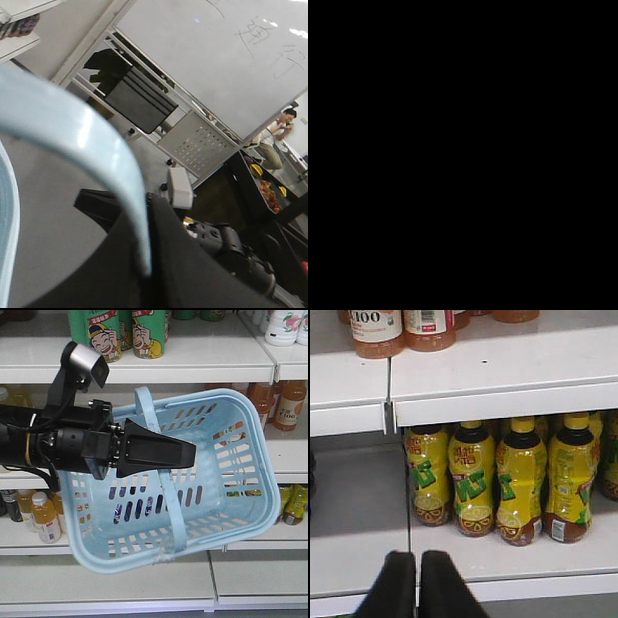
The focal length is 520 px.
Query: does the spot at pixel (337, 419) sit closer to the lens than the spot at pixel (345, 549) does
Options: Yes | No
Result: Yes
Query: How far does the spot at pixel (442, 439) lie from the point of view of this shot?
Options: 727 millimeters | 1131 millimeters
Result: 727 millimeters
Query: Is it the case that the spot at pixel (499, 504) lies farther from the camera than the spot at pixel (353, 391)?
Options: No | Yes
Result: Yes
Query: Find the depth of the spot at pixel (446, 406).
Options: 285 millimeters | 553 millimeters | 1073 millimeters | 2083 millimeters
Result: 553 millimeters
Query: Can you tell how far the spot at pixel (512, 541) is from the camera?
Options: 1151 millimeters | 764 millimeters | 1733 millimeters
Result: 764 millimeters
